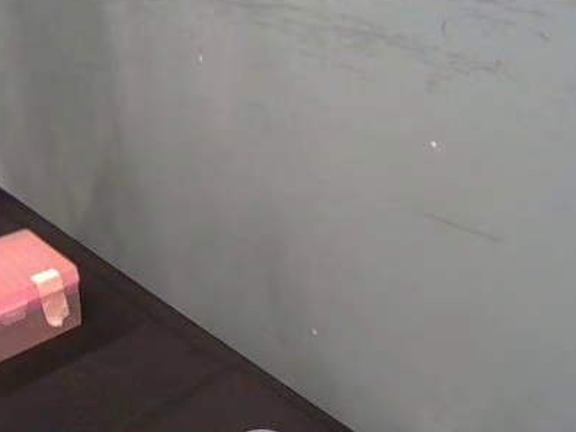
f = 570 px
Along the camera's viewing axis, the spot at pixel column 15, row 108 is 51.9 inches out.
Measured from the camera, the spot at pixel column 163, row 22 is 34.8 inches away.
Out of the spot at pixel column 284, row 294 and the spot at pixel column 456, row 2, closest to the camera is the spot at pixel column 456, row 2.
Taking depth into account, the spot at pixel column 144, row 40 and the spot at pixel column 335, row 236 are 17.6 inches apart.
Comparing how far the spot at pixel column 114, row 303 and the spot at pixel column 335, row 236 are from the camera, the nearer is the spot at pixel column 114, row 303.
